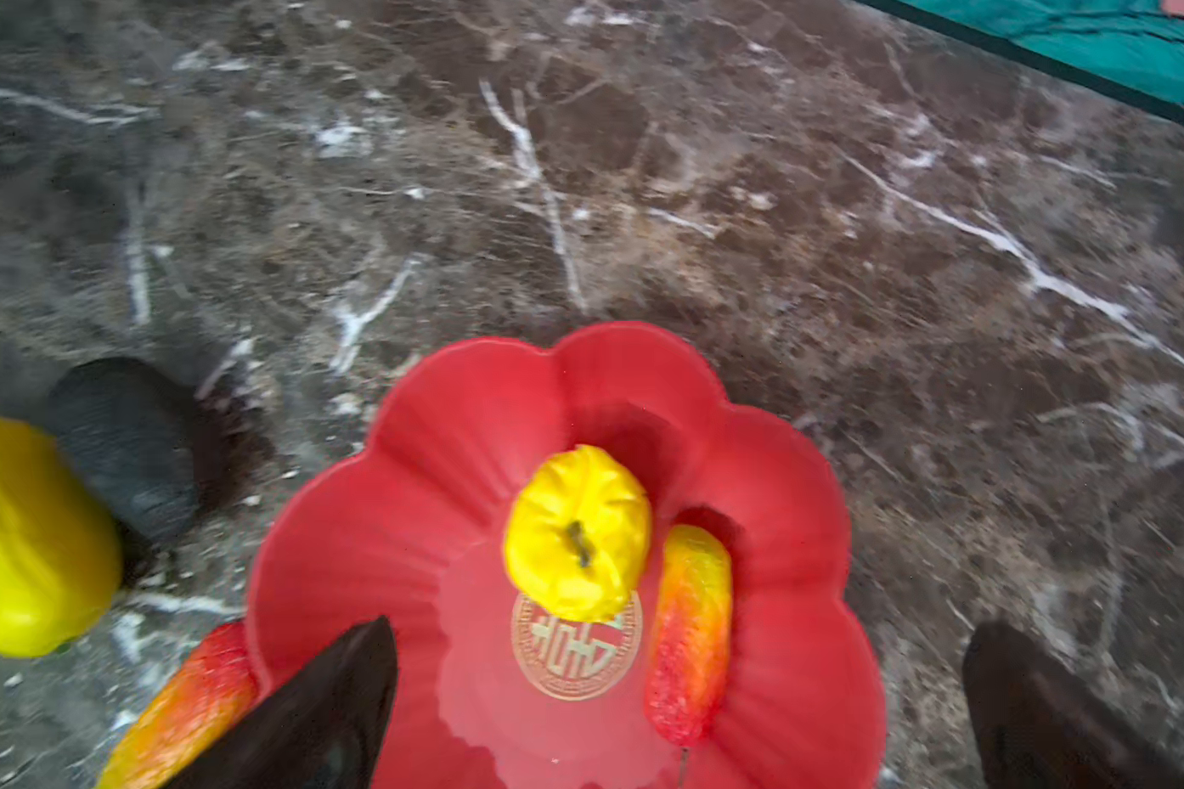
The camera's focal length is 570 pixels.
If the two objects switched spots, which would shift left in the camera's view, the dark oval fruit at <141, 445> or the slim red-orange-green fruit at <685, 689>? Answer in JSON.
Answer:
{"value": "the slim red-orange-green fruit"}
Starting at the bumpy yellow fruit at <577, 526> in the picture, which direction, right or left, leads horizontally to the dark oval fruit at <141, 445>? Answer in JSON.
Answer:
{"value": "left"}
